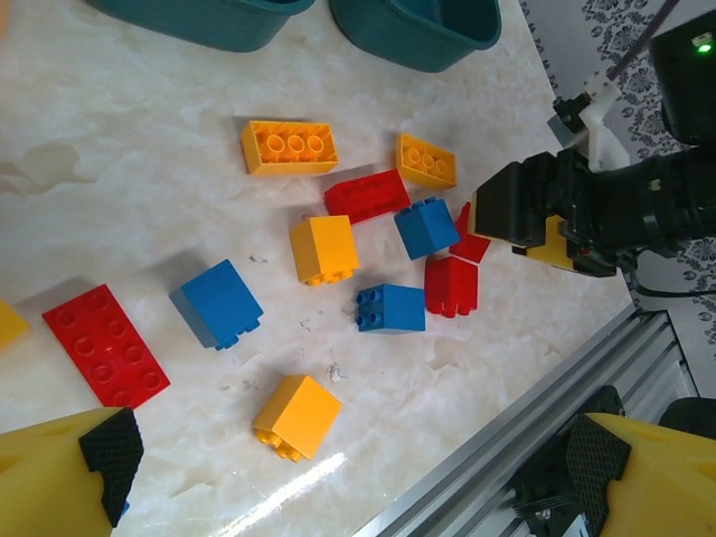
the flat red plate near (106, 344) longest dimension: 6.3 cm.
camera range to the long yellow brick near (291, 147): 31.7 cm.
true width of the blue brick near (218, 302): 3.9 cm.
